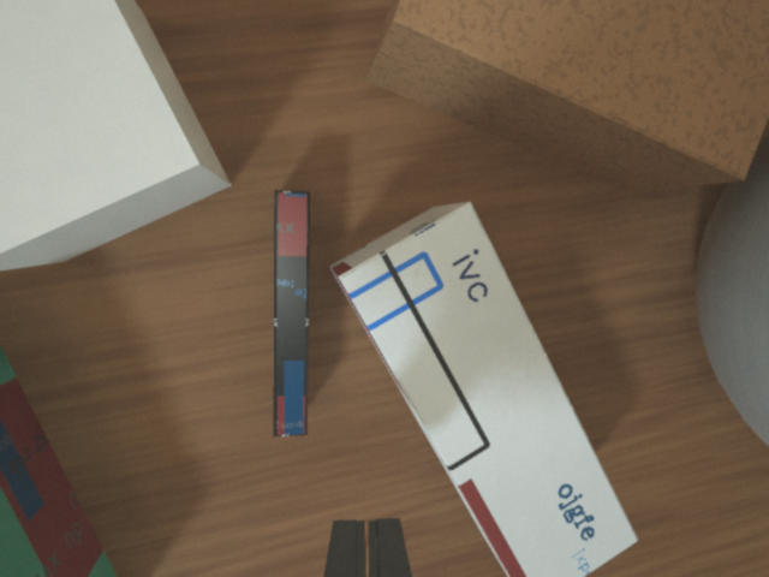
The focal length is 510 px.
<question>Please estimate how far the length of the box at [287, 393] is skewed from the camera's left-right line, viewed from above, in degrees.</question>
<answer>approximately 88°</answer>
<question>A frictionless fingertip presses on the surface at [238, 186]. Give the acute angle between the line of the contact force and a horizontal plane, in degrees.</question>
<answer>approximately 90°</answer>
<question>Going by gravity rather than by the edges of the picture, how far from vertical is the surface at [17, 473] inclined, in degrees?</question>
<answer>approximately 0°</answer>
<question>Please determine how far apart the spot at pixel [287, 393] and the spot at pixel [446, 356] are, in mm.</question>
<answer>approximately 47 millimeters</answer>
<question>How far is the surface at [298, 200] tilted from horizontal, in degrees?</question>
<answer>approximately 2°</answer>
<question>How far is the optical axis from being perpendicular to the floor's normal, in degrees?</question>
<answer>approximately 78°</answer>
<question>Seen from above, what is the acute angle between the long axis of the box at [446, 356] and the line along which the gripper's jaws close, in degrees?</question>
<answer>approximately 62°</answer>
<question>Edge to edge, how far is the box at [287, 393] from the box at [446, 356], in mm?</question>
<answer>approximately 7 millimeters</answer>
